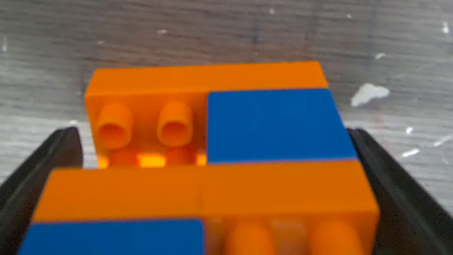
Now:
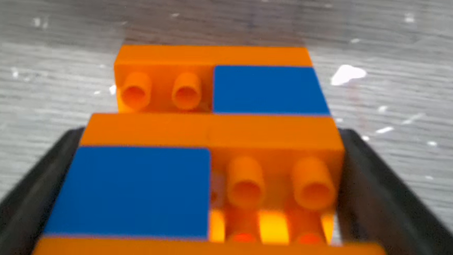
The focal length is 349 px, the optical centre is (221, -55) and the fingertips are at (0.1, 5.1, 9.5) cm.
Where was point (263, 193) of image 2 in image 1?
out of view
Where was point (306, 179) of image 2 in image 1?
[331, 253]
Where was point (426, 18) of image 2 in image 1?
out of view
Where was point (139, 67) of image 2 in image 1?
[117, 98]
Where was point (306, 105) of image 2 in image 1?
[324, 144]
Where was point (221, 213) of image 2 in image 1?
out of view
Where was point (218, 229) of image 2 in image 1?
out of view
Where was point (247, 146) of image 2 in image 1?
[252, 212]
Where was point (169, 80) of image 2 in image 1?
[153, 113]
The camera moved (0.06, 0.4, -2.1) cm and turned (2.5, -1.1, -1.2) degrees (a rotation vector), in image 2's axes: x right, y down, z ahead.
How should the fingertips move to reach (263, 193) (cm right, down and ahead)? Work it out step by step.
In image 1: out of view, so can't triangulate
Depth ≈ 8.1 cm
Right of the camera ≈ 1.0 cm
Down from the camera ≈ 5.3 cm
Offset = (right, down, depth) − fingertips = (1.0, 5.3, 8.1) − (0.1, 5.1, 9.5) = (0.9, 0.2, -1.4) cm
Between the fingers? yes
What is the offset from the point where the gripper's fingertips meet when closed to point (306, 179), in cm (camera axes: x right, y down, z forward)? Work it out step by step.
In image 1: (331, 253)
Lens distortion: small
With the camera's turn undone = (331, 253) rotated by (-2.5, 1.1, 1.2) degrees = (336, 286)
Disparity in y = 286 − 179 = 107 px
Pixels from centre = 286 − (-55) = 341 px
Depth = (focal length × move down − pixels from centre × move ahead) / disparity = (349 × 0.4 − 341 × (-2.1)) / 107 = (139.6 − (-716.1)) / 107 = 855.7 / 107 = 8.0 cm
Right of the camera ≈ 2.0 cm
Down from the camera ≈ 5.0 cm
Offset = (right, down, depth) − fingertips = (2.0, 5.0, 8.0) − (0.1, 5.1, 9.5) = (1.9, -0.1, -1.5) cm
Between the fingers? yes
